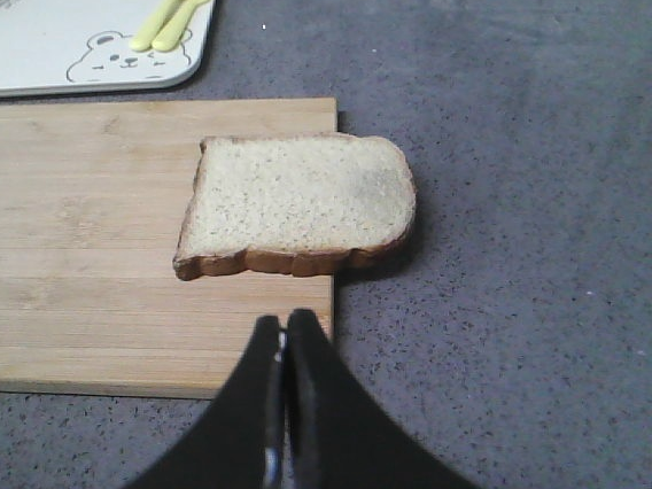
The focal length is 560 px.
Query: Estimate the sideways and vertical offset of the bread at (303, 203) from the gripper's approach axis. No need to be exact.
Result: 1 centimeter right, 5 centimeters down.
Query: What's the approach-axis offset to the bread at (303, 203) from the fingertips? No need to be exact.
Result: 22 centimeters forward.
